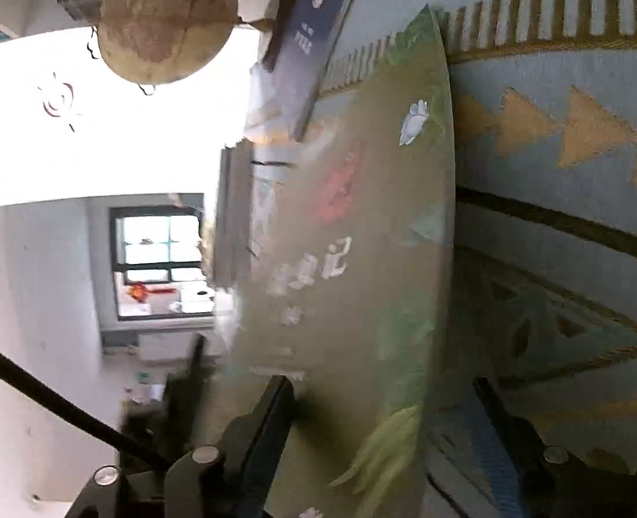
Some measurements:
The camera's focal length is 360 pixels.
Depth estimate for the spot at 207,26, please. 33 centimeters
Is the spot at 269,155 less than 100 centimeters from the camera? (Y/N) Y
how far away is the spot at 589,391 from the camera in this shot 7 centimeters
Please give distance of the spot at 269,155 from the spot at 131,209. 502 centimeters
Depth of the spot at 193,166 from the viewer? 173 centimeters
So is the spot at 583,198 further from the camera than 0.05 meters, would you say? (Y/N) Y
